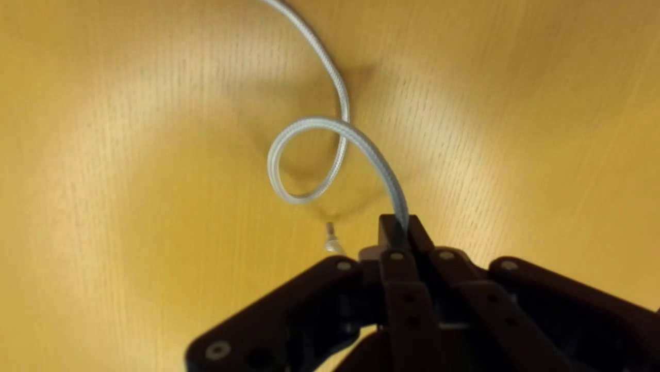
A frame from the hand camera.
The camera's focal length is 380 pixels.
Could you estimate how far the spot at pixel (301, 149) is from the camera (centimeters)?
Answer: 29.7 cm
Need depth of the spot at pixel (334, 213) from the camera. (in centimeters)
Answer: 32.3 cm
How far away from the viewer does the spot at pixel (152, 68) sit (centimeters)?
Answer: 26.7 cm
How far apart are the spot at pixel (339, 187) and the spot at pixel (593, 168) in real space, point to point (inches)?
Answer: 8.3 in
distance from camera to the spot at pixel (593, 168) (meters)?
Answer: 0.313 m
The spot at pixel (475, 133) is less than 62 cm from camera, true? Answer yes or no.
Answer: Yes
